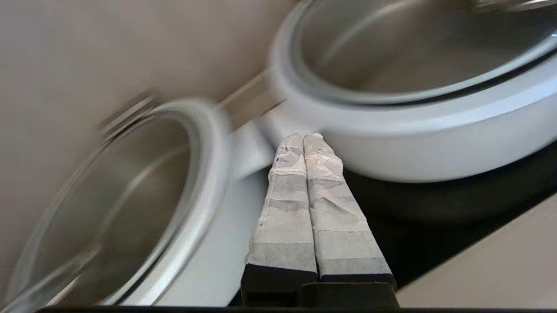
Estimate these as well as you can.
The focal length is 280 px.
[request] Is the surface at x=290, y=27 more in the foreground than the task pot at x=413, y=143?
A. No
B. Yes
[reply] A. No
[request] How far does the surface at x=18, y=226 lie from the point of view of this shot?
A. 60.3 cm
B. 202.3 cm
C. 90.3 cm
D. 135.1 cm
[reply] A. 60.3 cm
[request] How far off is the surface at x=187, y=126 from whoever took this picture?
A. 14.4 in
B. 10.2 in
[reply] A. 14.4 in
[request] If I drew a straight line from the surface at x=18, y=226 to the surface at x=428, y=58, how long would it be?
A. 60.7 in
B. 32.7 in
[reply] B. 32.7 in
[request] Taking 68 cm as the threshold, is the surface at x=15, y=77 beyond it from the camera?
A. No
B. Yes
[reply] A. No
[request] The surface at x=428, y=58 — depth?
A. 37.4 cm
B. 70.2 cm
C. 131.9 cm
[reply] A. 37.4 cm
